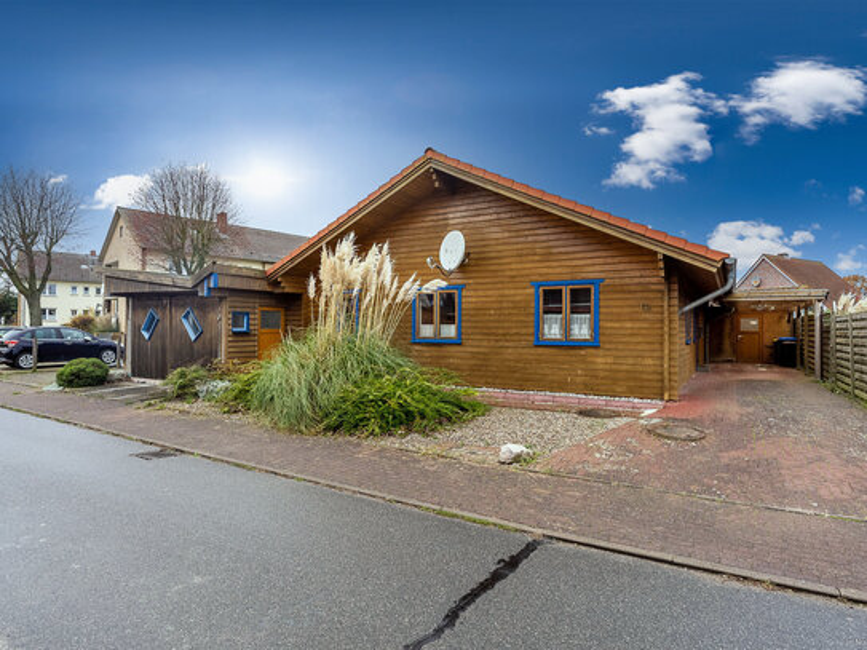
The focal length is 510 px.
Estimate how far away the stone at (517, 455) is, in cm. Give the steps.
Endpoints: (498, 454), (532, 453)
True size ≈ 37.8 cm
Apparent size = √((532 - 498)² + (454 - 453)²) = 34 px
Depth = focal length × true size / apparent size = 510 × 37.8 / 34 = 567.0 cm
